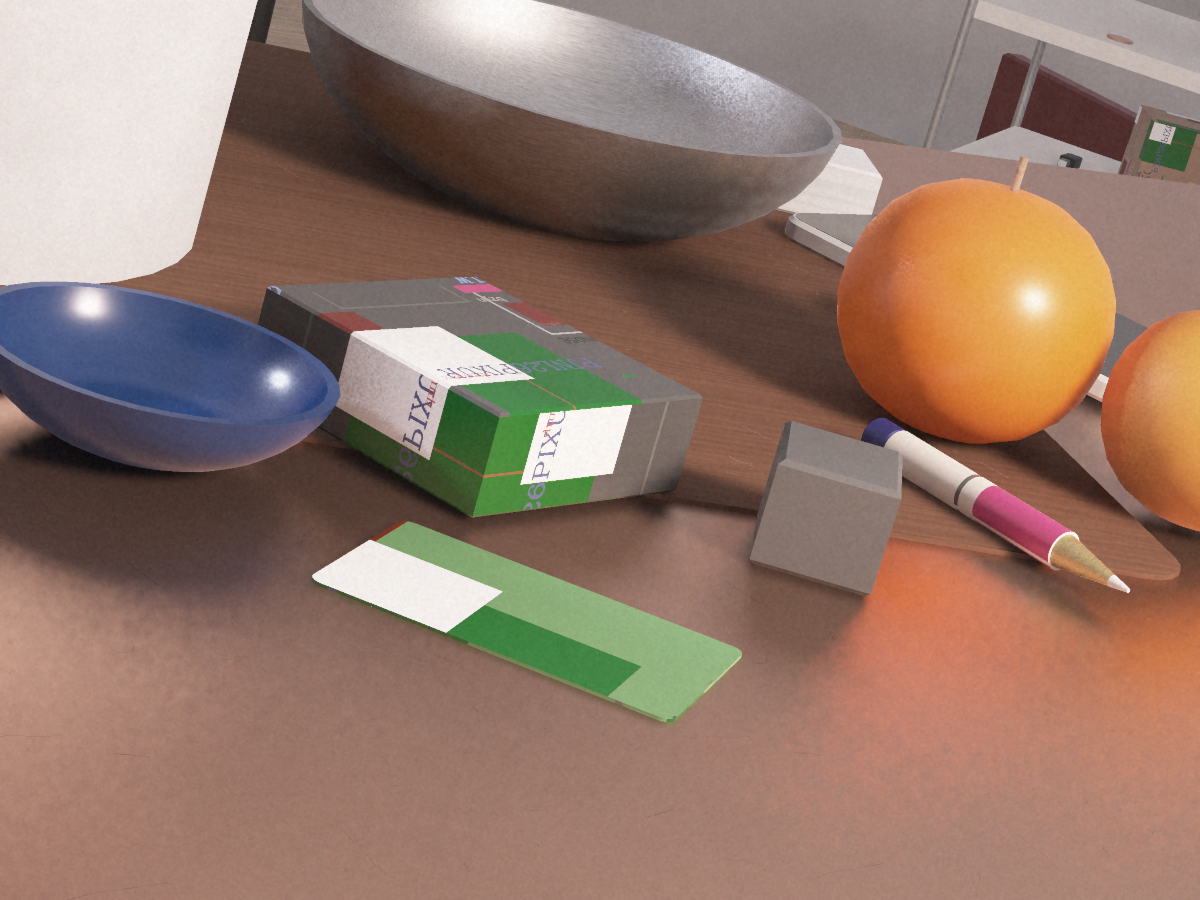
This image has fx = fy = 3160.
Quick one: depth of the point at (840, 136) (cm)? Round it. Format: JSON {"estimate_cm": 103}
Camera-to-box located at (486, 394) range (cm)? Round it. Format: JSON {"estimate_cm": 74}
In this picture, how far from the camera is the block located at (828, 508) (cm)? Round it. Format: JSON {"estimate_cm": 76}
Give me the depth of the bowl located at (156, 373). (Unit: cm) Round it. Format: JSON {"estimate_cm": 76}
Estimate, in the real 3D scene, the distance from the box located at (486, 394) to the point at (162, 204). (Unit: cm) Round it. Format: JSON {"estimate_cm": 14}
